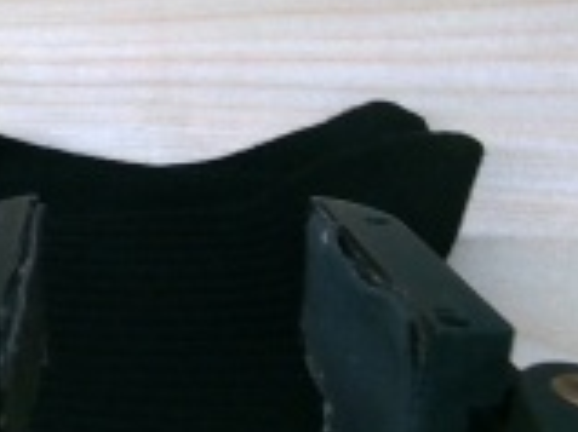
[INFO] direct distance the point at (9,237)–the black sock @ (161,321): 10 cm.
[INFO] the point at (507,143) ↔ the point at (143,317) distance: 10 cm.
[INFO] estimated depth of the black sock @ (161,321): 18 cm.
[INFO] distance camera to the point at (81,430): 17 cm.
